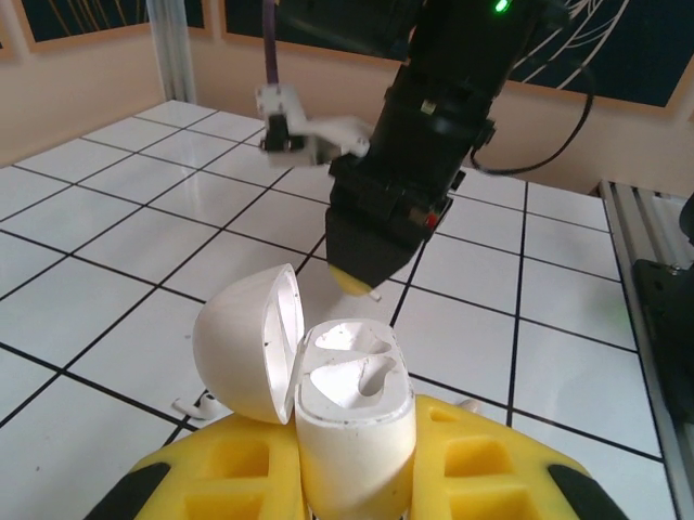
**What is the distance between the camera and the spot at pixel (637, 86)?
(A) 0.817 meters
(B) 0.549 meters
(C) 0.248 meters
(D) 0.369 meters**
B

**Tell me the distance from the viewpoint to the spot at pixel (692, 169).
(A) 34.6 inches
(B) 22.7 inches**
B

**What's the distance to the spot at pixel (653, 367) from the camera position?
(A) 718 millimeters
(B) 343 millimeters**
B

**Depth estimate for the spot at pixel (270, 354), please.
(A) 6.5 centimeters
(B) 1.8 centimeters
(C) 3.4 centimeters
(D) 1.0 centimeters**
A

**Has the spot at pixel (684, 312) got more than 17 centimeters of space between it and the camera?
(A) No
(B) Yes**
B

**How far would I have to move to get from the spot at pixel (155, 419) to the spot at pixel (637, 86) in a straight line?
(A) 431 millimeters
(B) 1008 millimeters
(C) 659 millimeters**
C

